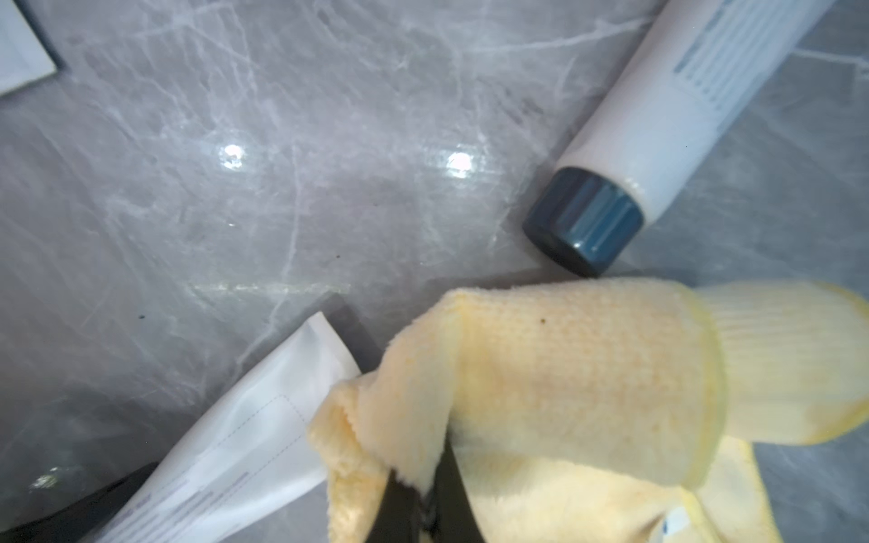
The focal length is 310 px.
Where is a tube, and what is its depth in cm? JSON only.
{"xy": [713, 48], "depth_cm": 7.8}
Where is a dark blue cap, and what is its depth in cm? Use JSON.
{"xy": [584, 221], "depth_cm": 8.3}
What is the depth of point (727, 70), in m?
0.078
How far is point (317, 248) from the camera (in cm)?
10.8
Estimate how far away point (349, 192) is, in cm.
10.5
